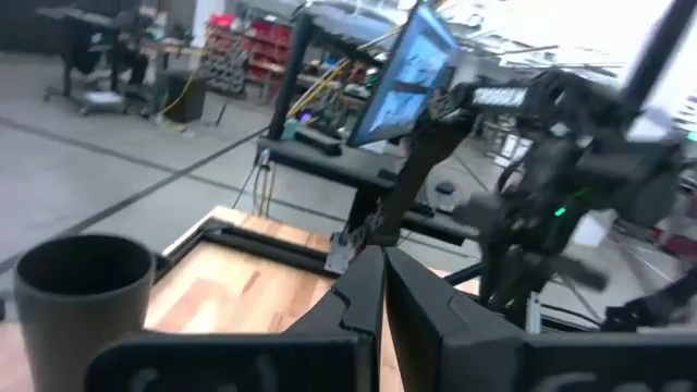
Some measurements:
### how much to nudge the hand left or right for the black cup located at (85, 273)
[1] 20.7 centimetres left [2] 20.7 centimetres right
1

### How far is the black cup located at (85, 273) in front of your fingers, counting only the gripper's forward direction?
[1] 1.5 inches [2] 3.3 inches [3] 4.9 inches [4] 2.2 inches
3

